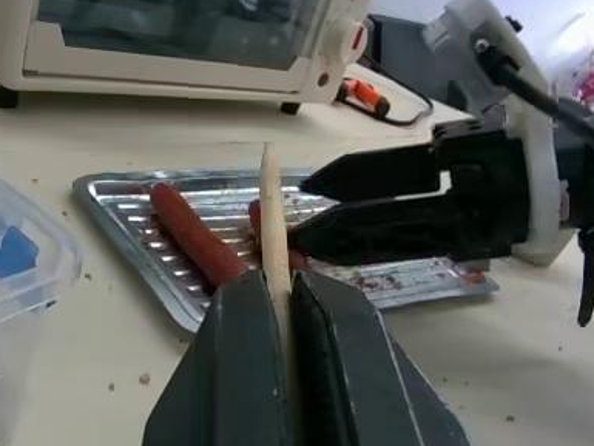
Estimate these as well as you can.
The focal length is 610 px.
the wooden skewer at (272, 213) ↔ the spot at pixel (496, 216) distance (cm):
18.4
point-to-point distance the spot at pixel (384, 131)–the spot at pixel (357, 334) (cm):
61.9
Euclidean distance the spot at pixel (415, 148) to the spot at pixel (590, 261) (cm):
10.2
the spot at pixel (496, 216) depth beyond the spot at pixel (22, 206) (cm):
11.4
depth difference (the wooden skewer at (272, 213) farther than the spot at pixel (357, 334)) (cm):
5.0
